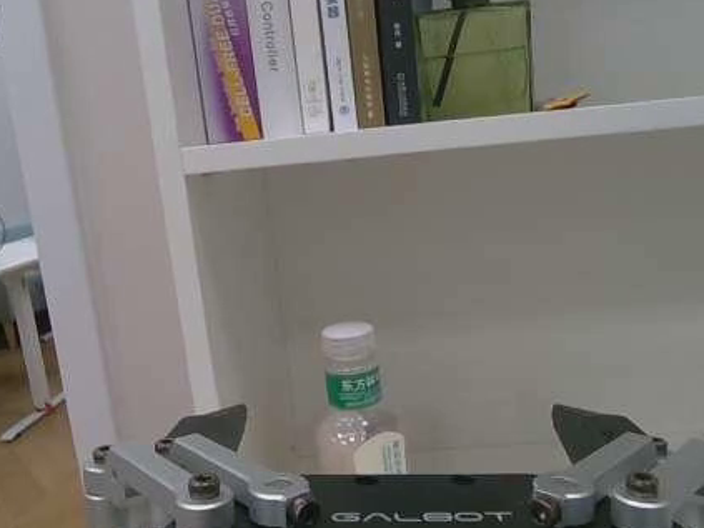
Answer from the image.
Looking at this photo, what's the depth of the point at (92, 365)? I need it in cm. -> 74.1 centimeters.
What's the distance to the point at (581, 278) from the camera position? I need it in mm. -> 670 millimeters.
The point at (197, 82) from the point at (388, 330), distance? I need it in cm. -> 33.3 centimeters.
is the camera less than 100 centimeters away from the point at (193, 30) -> Yes.
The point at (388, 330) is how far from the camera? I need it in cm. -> 69.9 centimeters.
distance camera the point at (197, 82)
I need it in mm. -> 485 millimeters.
